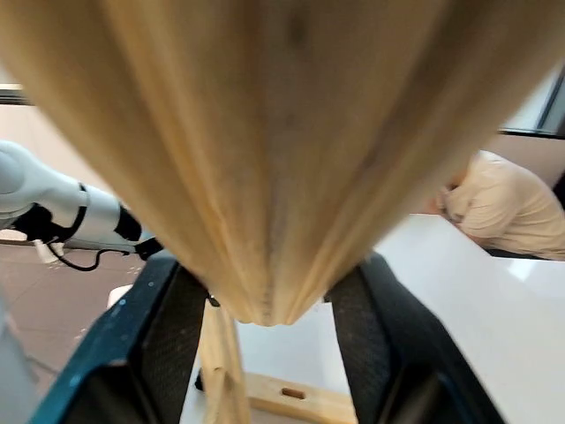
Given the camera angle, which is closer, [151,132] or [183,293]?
[151,132]

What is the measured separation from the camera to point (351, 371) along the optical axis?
0.073 metres

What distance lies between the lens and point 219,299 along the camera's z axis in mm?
87

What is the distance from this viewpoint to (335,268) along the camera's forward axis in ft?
0.228

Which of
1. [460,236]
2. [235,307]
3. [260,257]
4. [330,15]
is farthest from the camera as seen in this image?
[460,236]

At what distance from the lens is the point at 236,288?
76 mm

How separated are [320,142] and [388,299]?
0.132ft

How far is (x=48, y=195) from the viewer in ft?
0.851

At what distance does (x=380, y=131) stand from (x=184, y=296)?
0.195 feet

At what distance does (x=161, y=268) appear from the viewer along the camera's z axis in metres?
0.070

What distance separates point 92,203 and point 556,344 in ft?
2.382

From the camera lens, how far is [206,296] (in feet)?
0.278

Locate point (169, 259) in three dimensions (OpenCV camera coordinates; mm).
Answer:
(-29, 9, 72)

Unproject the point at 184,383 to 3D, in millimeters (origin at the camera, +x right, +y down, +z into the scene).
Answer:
(-25, 42, 73)

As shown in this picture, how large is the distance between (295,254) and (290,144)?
2.8 cm

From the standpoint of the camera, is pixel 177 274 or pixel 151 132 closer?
pixel 151 132

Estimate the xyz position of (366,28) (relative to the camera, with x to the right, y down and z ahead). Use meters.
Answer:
(0.011, -0.025, 0.033)

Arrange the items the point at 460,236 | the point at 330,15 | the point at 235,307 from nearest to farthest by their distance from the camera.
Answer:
the point at 330,15 → the point at 235,307 → the point at 460,236

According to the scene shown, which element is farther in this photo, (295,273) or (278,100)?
(295,273)

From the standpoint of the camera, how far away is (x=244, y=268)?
6.6 centimetres

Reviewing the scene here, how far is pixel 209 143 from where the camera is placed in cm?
4.3

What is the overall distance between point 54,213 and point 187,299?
0.282 meters

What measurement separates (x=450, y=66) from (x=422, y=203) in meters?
0.028
